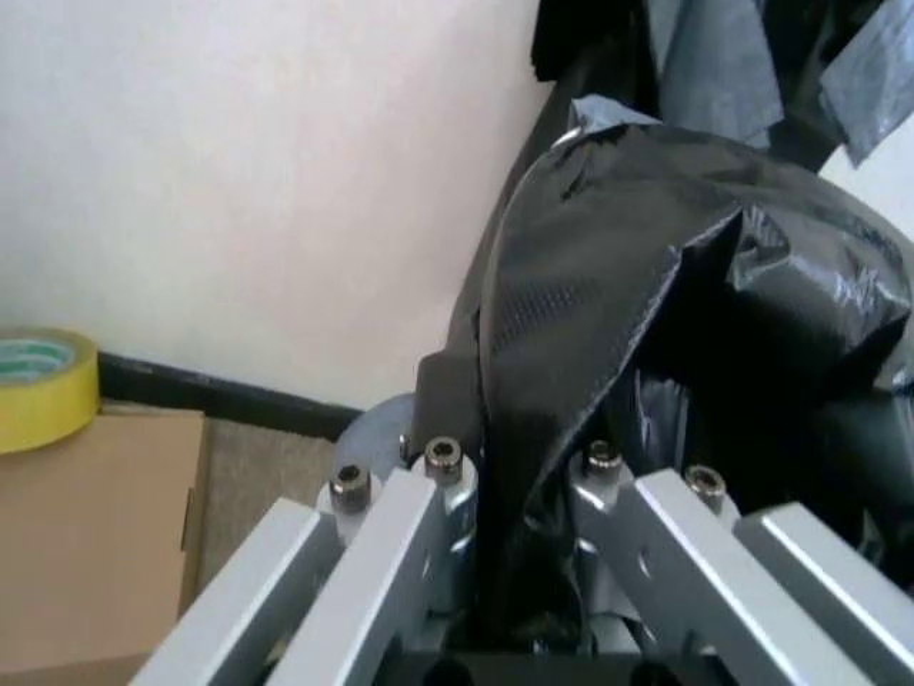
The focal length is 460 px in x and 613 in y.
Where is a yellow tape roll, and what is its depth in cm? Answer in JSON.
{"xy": [40, 383], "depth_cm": 40.6}
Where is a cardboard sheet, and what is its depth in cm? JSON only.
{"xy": [86, 529], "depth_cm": 40.4}
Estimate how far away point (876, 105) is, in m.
0.272
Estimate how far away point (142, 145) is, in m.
0.378
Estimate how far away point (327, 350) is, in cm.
50.6
